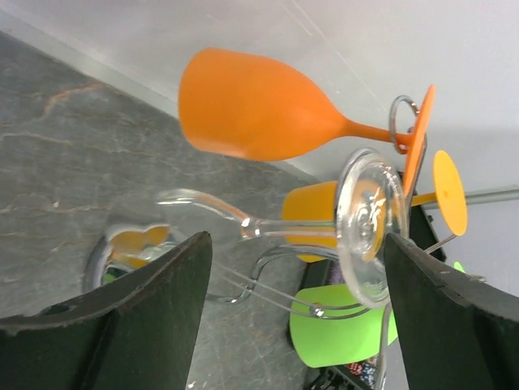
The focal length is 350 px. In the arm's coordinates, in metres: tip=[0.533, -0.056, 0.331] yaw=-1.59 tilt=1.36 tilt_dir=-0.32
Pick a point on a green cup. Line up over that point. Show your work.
Green cup: at (332, 341)
Where the gripper would land: (22, 279)
Offset right in the picture ≈ 0.192 m
Offset up in the picture ≈ -0.055 m
Picture right, in the arm's axes = (cos(yaw), sin(yaw)) = (cos(-1.59), sin(-1.59)) = (-0.019, -1.000)
Picture up, in the arm's axes = (-sin(yaw), cos(yaw)) = (1.000, -0.019)
Move = offset right × picture right + offset up × picture up = 0.192 × (-0.019, -1.000) + (-0.055) × (1.000, -0.019) = (-0.059, -0.191) m
Goal = tip + move = (0.533, -0.056) + (-0.059, -0.191) = (0.474, -0.247) m
Distance to move = √((-0.059)² + (-0.191)²) = 0.200 m
Lined up to begin with (within 0.02 m)? 0.200 ≥ 0.02, so no
